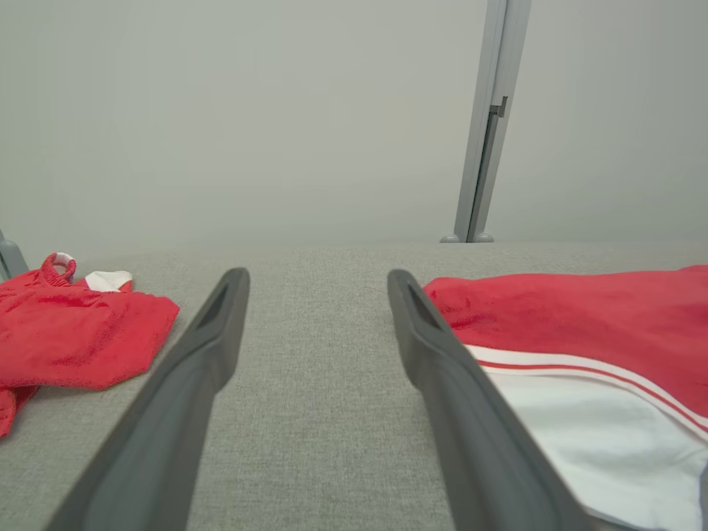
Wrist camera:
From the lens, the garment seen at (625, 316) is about 9.1 inches away.
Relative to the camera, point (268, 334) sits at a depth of 11.2 inches.
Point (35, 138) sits 24.4 inches from the camera.
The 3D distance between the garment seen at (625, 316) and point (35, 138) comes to 35.5 inches.
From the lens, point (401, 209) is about 28.4 inches away.
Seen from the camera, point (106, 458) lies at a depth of 2.0 inches.
